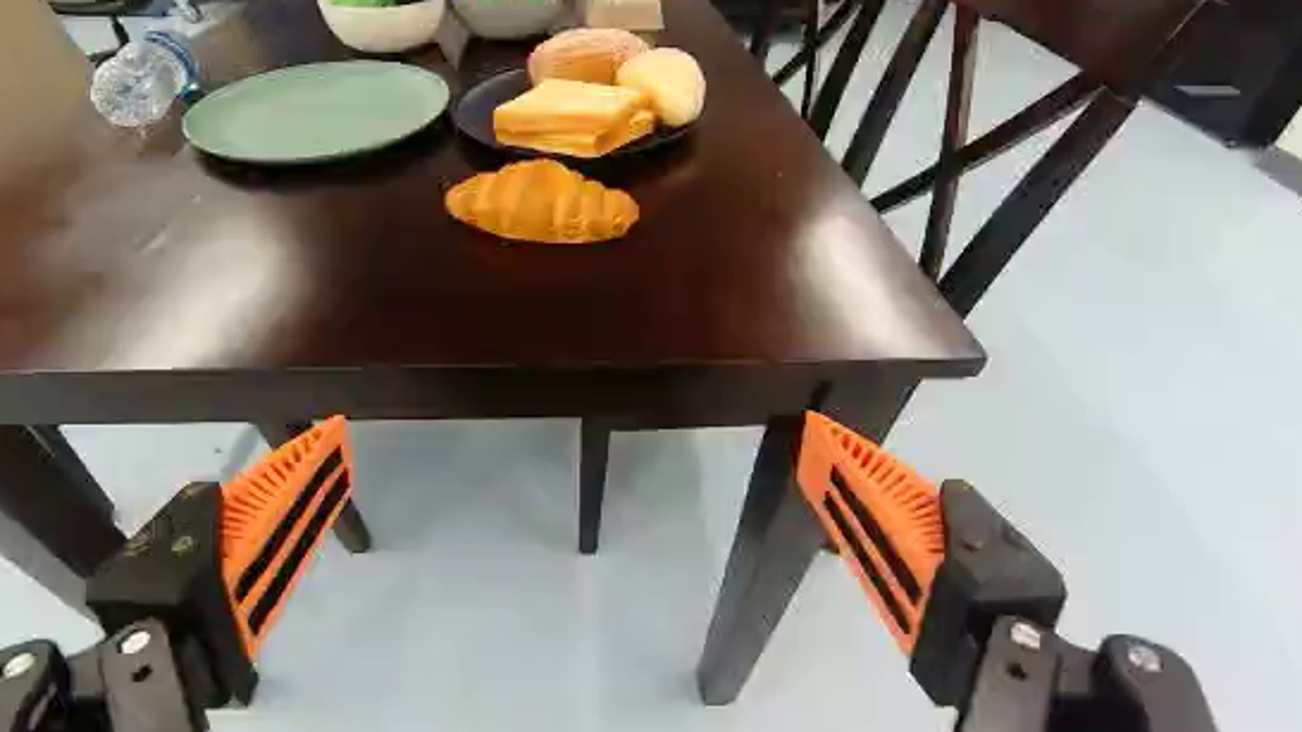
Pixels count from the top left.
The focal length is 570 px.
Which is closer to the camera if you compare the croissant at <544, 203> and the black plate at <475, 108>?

croissant

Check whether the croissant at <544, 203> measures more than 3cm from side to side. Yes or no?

Yes

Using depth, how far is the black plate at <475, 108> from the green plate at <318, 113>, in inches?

6.3

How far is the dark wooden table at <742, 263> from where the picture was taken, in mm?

393

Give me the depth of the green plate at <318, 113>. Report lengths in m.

0.577

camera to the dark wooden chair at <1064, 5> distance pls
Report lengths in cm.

51.4

